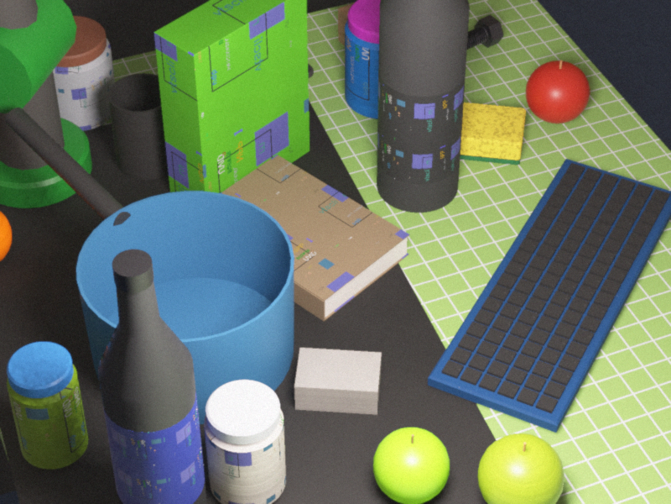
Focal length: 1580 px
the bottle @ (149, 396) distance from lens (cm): 123
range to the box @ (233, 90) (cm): 159
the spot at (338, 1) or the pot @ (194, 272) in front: pot @ (194, 272)
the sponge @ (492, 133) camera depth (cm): 172
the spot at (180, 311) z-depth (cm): 156
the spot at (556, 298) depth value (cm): 155
